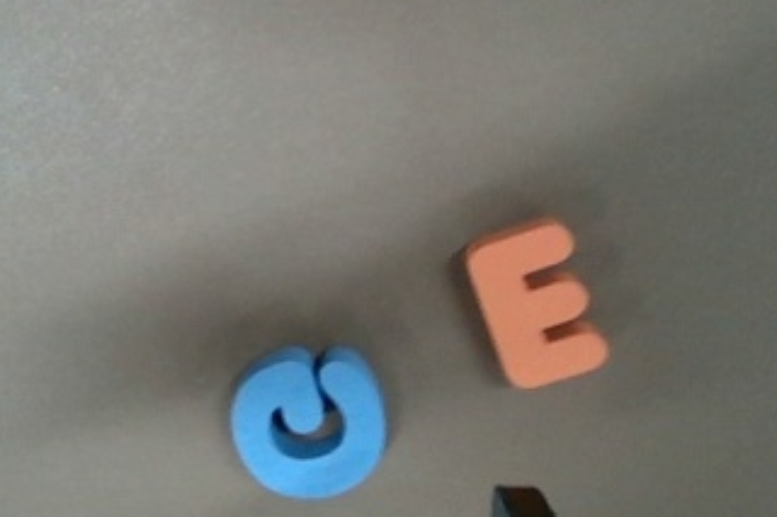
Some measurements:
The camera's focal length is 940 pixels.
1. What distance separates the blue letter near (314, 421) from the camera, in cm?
19.6
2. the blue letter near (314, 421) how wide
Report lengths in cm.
3.3
